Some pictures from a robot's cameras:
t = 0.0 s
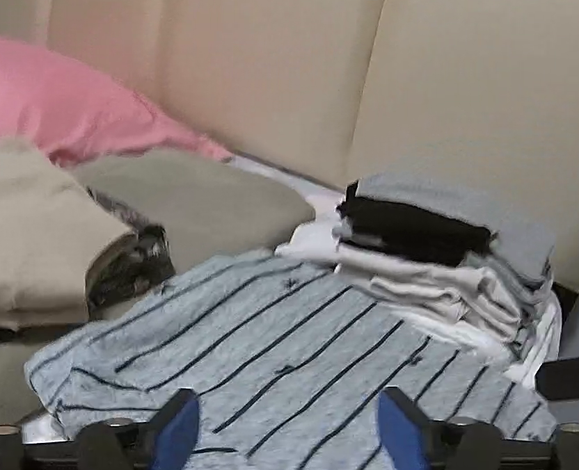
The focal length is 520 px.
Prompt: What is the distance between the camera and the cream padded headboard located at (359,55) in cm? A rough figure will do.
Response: 90 centimeters.

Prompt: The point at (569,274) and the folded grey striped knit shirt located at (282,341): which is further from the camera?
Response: The point at (569,274).

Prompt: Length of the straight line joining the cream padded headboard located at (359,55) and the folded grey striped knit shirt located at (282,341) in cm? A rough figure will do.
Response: 68 centimeters.

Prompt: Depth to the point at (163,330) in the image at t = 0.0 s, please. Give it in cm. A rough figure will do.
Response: 35 centimeters.

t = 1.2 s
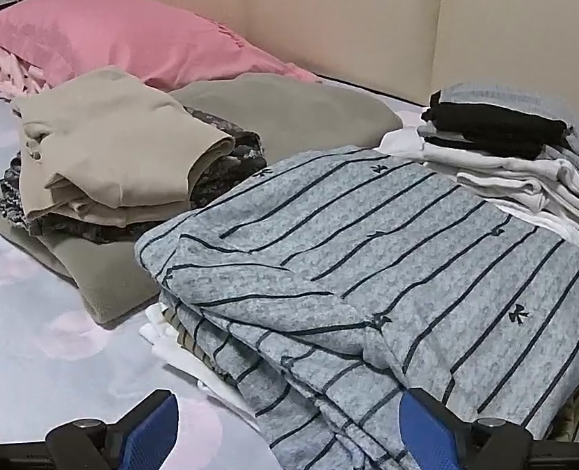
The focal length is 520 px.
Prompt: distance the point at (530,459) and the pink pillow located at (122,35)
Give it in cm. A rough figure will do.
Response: 92 centimeters.

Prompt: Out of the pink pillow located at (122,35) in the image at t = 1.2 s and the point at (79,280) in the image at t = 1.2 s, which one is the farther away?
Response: The pink pillow located at (122,35) in the image at t = 1.2 s.

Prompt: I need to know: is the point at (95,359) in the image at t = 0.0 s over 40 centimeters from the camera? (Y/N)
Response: N.

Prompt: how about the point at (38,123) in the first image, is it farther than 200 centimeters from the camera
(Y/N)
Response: N.

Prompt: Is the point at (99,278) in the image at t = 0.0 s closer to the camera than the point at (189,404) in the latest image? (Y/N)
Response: N.

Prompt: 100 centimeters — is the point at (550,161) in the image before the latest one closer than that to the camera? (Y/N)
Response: Y.

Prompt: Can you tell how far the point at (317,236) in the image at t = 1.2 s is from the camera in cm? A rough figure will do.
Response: 38 centimeters.

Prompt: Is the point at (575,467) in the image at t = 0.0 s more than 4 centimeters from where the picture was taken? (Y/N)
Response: Y.

